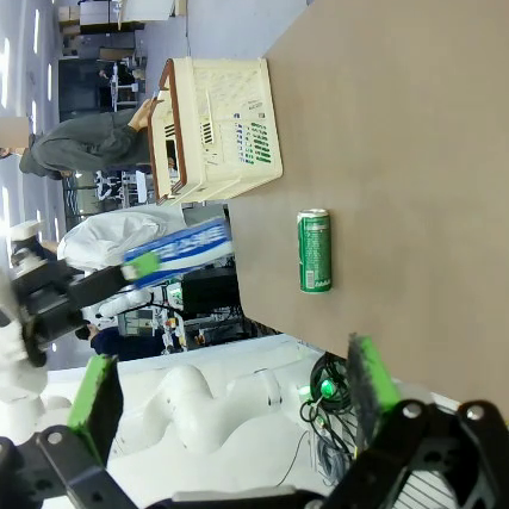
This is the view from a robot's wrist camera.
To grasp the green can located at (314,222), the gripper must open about 4.7 centimetres.
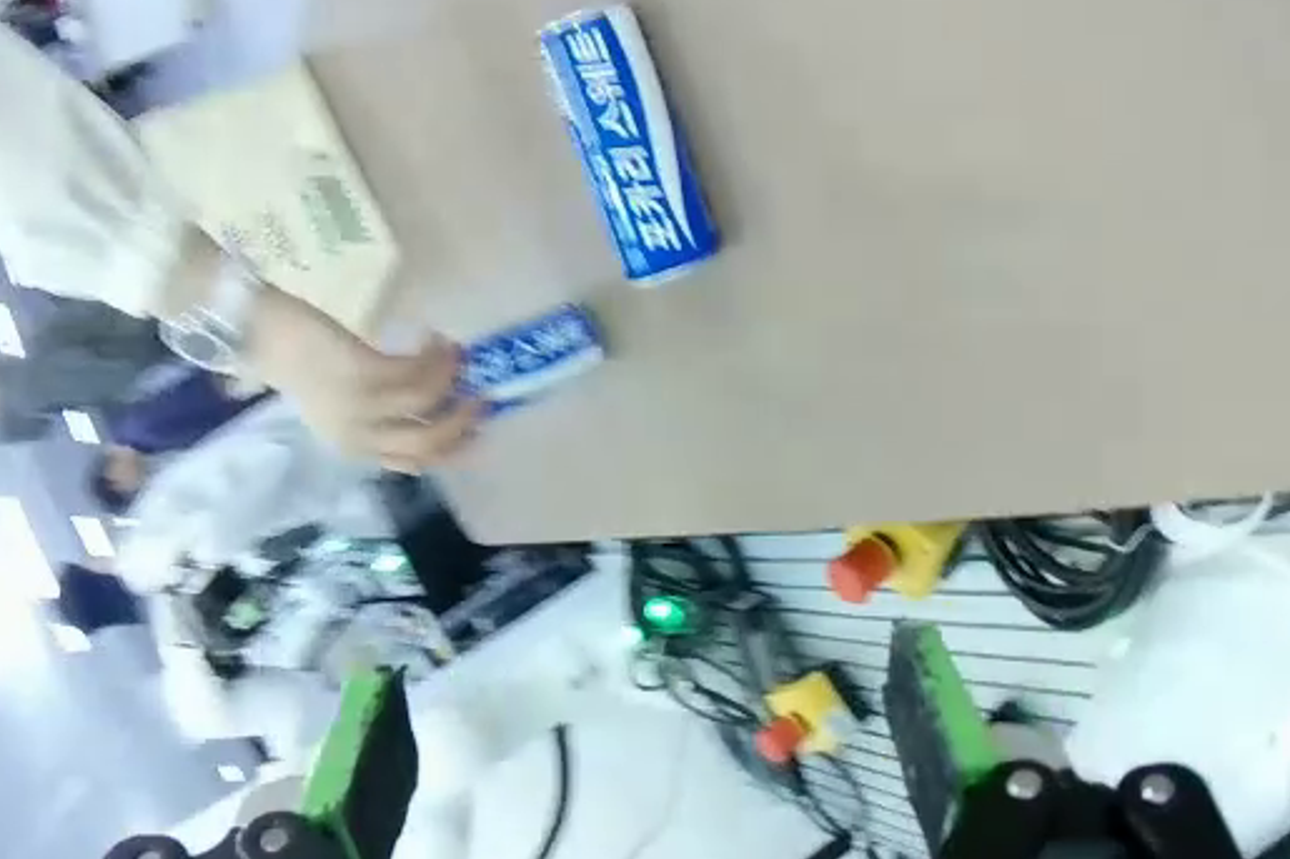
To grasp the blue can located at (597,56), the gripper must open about 4.8 centimetres.
